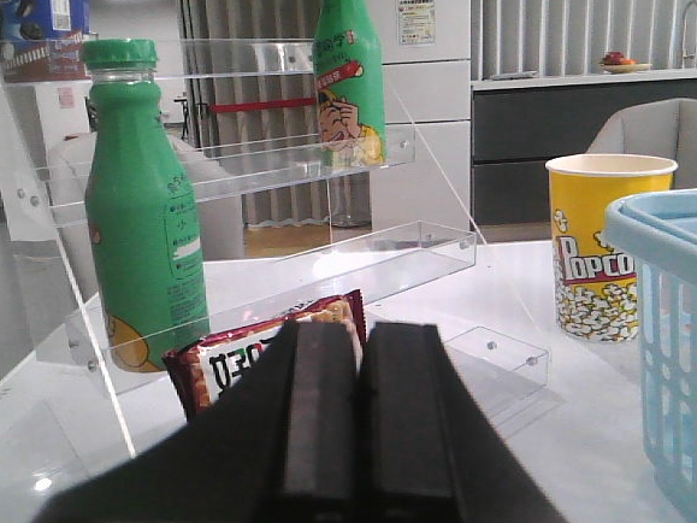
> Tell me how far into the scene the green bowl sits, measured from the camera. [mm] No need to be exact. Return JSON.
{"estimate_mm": null}
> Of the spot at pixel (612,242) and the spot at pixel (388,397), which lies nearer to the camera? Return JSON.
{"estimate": "spot at pixel (388,397)"}
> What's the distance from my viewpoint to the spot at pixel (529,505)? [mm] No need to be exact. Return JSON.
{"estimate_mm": 68}
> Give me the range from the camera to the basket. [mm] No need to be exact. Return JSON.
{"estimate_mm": 338}
